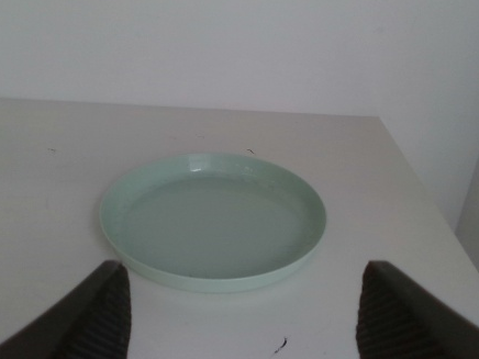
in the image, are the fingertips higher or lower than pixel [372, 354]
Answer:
higher
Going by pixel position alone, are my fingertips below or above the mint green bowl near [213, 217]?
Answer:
below
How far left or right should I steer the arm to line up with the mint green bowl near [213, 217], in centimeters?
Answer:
left 1.5 centimeters
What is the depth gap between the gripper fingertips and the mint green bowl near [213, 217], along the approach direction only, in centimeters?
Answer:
28.4 centimeters
